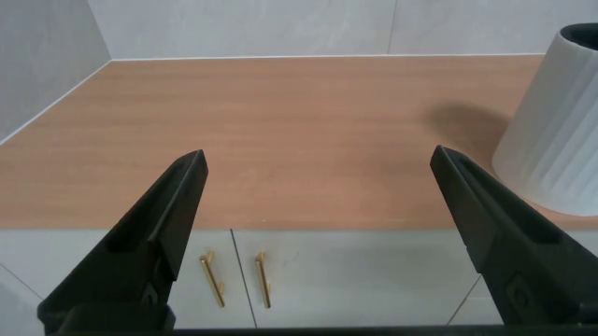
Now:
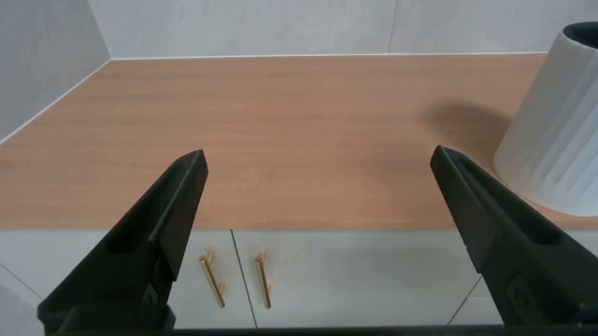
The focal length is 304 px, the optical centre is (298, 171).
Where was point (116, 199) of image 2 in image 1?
[116, 199]
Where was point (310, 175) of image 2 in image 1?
[310, 176]
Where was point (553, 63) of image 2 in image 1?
[551, 64]
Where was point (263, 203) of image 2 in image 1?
[263, 203]
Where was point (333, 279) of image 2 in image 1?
[332, 279]
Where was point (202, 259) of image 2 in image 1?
[202, 259]
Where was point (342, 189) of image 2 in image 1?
[341, 189]
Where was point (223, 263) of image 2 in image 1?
[223, 263]
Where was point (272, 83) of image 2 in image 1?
[272, 84]
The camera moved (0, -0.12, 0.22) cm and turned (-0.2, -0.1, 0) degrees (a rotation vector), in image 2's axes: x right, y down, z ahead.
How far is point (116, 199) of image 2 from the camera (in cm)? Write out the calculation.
In image 1: (116, 199)
Lens distortion: small
Corrected for the turn = (116, 199) rotated by (0.2, 0.1, 0) degrees = (117, 198)
Disparity in x = 117 - 116 = 1 px, too small to triangulate
Depth ≈ 42.1 cm
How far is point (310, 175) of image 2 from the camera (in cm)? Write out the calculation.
In image 1: (310, 176)
Lens distortion: small
Corrected for the turn = (310, 176) rotated by (0.2, 0.1, 0) degrees = (311, 175)
Disparity in x = 311 - 310 = 1 px, too small to triangulate
Depth ≈ 45.4 cm
